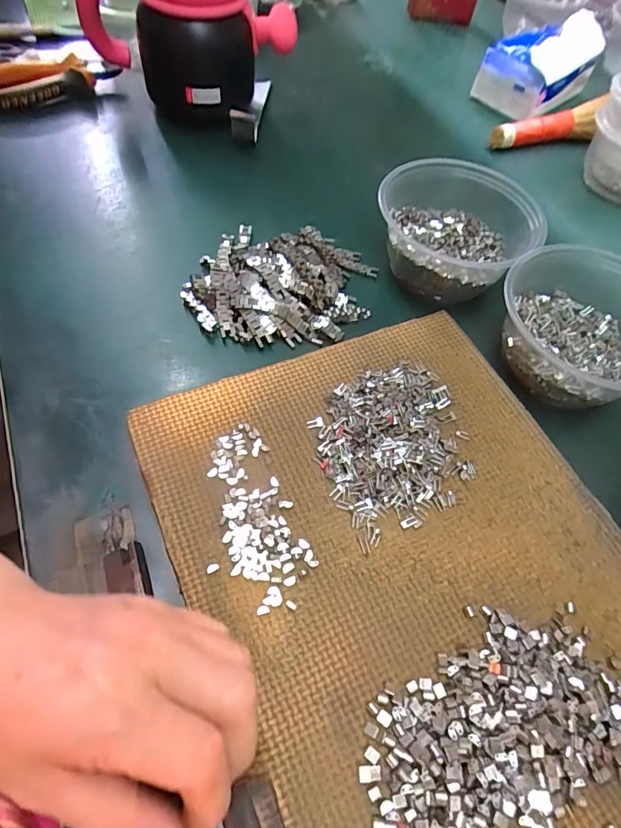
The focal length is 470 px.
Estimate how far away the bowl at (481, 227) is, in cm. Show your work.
Endpoints: (386, 231), (547, 231)
Real span ≈ 13.8 cm
Span in the image = 547 − 386 = 161 px
Depth = focal length × real span / span in the image = 470 × 13.8 / 161 = 40.3 cm
